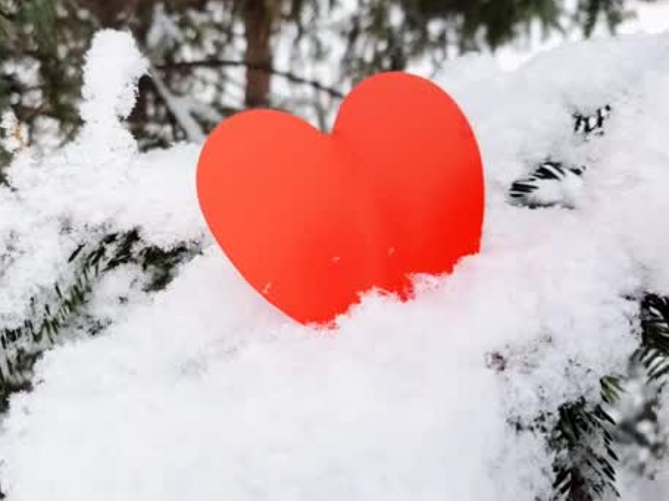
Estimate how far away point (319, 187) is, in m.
0.42
